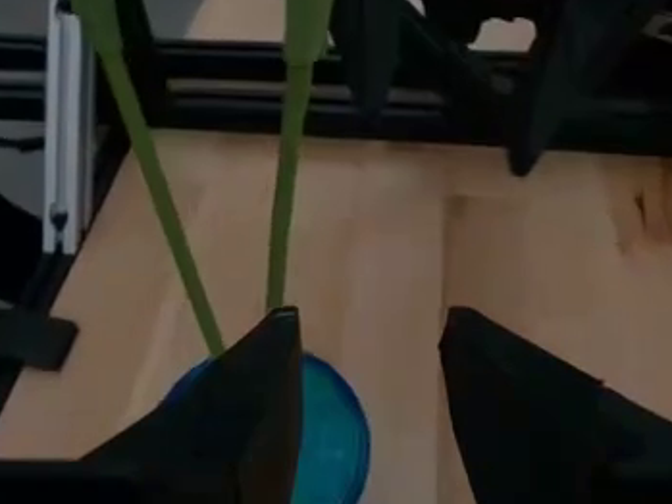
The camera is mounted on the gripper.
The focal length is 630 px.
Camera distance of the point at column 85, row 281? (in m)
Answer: About 0.317 metres
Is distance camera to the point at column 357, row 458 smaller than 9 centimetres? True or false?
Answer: False
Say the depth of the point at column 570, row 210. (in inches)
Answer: About 13.3 inches
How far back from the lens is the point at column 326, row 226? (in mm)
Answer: About 336 millimetres
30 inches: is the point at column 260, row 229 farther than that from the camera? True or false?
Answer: False
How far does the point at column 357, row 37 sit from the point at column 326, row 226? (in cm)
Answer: About 17.6 centimetres
